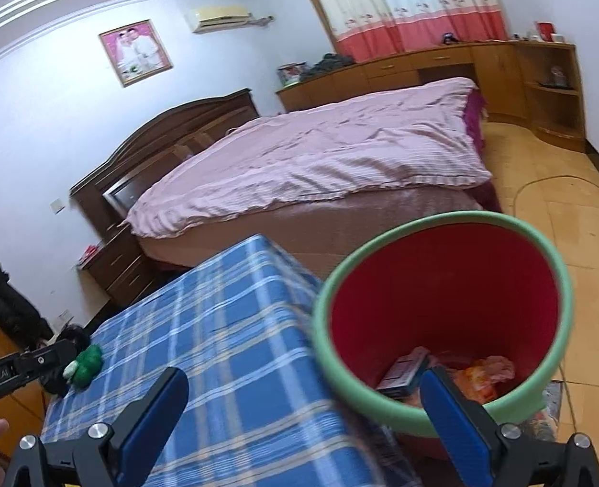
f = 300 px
- How much more depth does the spot at (358, 77) have than the small blue box at (407, 368), in feet? Answer in JSON.
- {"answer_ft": 7.8}
- Depth check: which is nearer the camera, the spot at (418, 214) or the spot at (293, 64)? Answer in JSON.
- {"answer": "spot at (418, 214)"}
- how far is the spot at (293, 64) from the small blue box at (407, 368) in real life
Use feet. Answer in JSON.
- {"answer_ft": 12.5}
- How far does the spot at (230, 213) lie from the point of view of this shot, in feet? Answer in JSON.
- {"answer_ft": 3.6}
